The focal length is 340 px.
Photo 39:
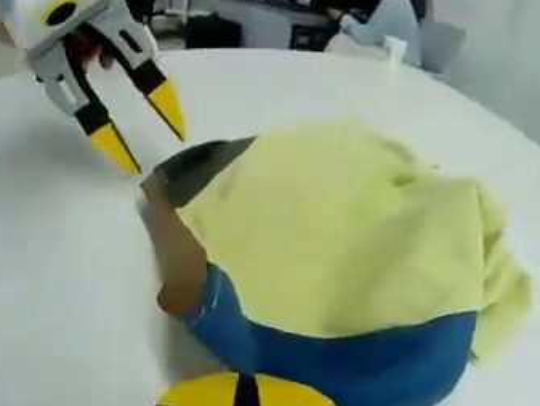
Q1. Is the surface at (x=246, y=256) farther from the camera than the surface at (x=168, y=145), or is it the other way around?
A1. The surface at (x=168, y=145)

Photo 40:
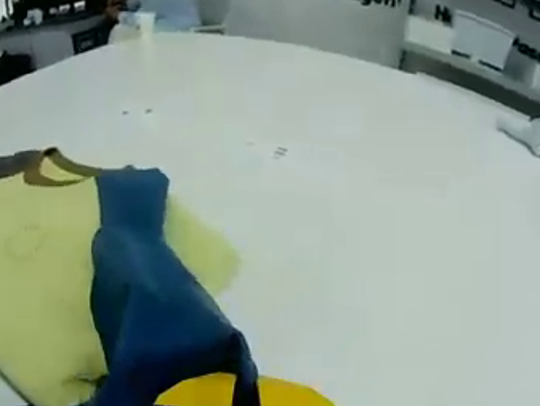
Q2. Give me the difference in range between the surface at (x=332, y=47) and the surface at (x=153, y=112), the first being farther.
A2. 189.5cm

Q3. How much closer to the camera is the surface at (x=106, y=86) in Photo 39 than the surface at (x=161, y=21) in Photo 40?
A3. 133.9cm

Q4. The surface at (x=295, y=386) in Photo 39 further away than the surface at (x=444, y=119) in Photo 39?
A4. No

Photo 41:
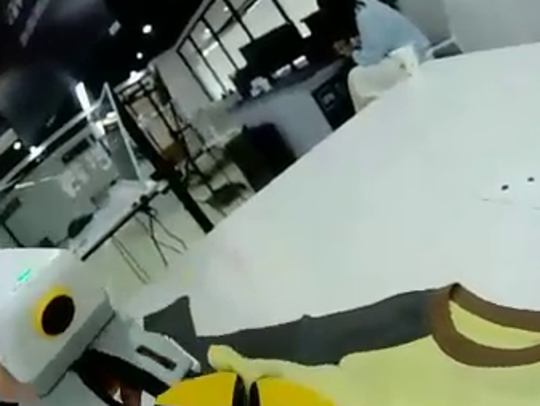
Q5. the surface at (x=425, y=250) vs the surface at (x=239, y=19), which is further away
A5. The surface at (x=239, y=19)

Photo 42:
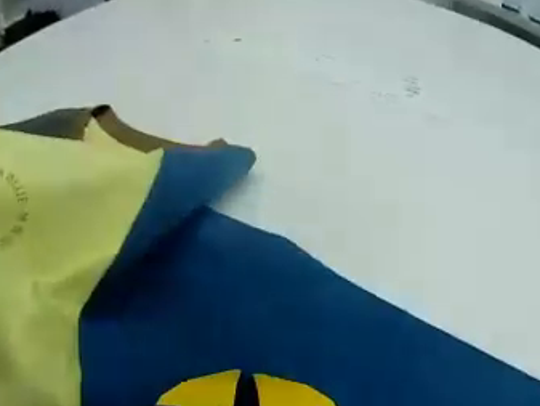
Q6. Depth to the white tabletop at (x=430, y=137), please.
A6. 23.1cm

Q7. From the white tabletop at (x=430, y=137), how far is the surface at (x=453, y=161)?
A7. 2.8cm

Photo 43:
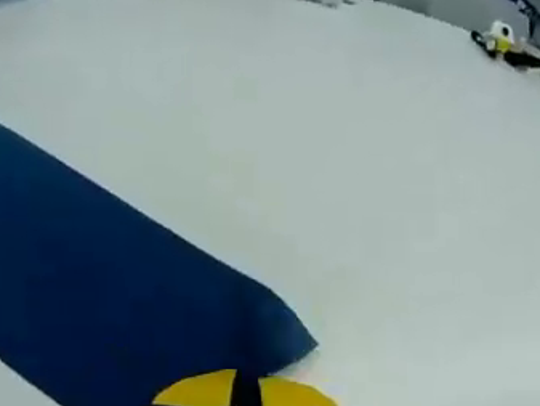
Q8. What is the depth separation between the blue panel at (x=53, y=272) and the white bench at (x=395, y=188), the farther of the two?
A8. 8.0cm

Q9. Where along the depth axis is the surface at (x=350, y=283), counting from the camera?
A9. 15.8cm

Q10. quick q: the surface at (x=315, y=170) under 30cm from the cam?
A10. Yes

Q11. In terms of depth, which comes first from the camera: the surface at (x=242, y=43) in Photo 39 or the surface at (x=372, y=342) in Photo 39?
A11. The surface at (x=372, y=342) in Photo 39

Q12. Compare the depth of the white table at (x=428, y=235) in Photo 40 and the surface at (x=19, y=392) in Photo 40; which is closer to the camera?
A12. The surface at (x=19, y=392) in Photo 40

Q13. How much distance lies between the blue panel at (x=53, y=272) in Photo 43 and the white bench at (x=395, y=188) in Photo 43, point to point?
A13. 20.5cm

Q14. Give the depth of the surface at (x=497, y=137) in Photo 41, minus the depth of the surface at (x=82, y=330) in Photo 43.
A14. 26.6cm

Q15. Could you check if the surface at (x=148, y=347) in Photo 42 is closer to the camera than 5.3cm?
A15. No

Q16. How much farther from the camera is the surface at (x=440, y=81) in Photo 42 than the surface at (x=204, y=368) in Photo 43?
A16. 19.1cm

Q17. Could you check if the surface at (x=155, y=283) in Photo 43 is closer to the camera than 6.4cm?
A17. No

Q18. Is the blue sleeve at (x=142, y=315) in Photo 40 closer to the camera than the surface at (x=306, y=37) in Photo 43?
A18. Yes

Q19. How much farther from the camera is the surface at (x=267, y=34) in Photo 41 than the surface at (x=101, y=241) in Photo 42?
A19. 250.8cm

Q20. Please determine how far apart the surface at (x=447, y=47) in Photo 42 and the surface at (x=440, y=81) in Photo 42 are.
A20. 15.0cm

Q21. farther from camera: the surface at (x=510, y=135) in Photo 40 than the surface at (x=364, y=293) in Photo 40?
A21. Yes

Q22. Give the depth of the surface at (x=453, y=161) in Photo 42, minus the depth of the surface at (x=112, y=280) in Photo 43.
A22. 7.6cm

